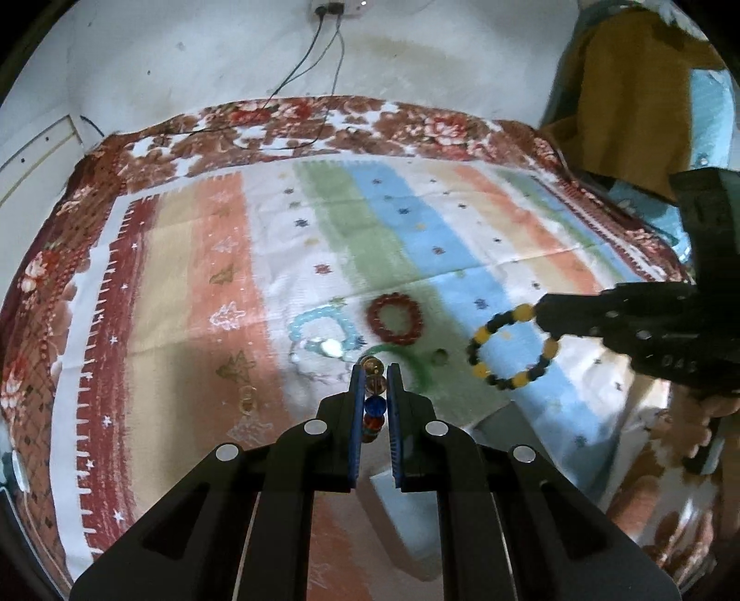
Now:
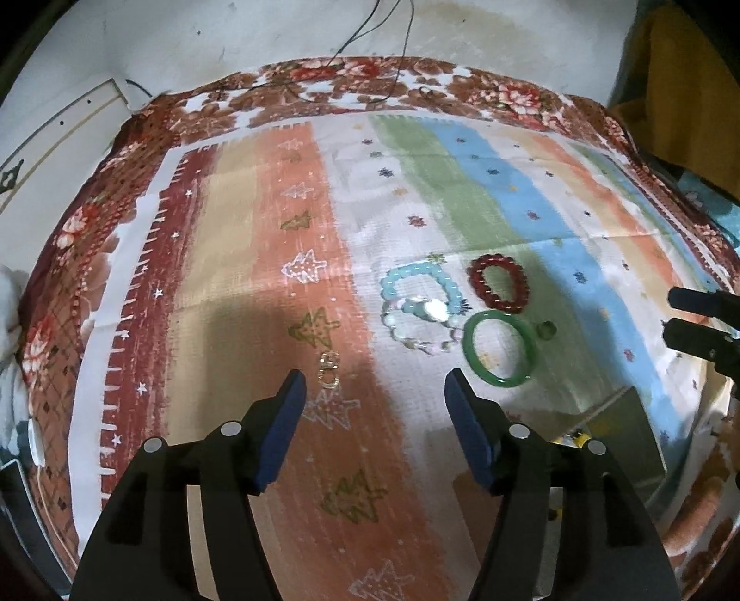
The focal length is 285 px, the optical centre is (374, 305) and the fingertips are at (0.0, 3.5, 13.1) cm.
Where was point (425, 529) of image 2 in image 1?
[332, 525]
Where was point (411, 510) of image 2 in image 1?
[318, 511]
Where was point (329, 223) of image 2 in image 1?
[249, 276]
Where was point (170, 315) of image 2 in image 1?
[125, 359]
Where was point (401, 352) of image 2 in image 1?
[304, 384]
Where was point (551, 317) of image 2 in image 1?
[445, 345]
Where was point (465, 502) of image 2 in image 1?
[365, 503]
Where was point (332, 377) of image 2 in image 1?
[251, 406]
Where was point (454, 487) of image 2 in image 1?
[353, 490]
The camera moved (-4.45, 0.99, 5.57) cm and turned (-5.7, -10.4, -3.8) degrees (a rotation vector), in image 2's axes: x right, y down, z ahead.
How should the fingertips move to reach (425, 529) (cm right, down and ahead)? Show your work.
In image 1: (332, 525)
Lens distortion: too large to triangulate
Estimated depth ≈ 14.3 cm
Right of the camera ≈ 3.3 cm
Down from the camera ≈ 14.8 cm
Offset = (right, down, depth) − fingertips = (3.3, 14.8, 14.3) − (0.0, 3.5, 13.1) = (3.3, 11.3, 1.2) cm
If I closed now, would that point be between the fingertips? no
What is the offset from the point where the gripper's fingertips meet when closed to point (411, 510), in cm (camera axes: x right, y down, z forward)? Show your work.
In image 1: (318, 511)
Lens distortion: too large to triangulate
Estimated depth ≈ 15.1 cm
Right of the camera ≈ 2.5 cm
Down from the camera ≈ 13.6 cm
Offset = (right, down, depth) − fingertips = (2.5, 13.6, 15.1) − (0.0, 3.5, 13.1) = (2.5, 10.1, 2.0) cm
If I closed now, would that point be between the fingertips? no
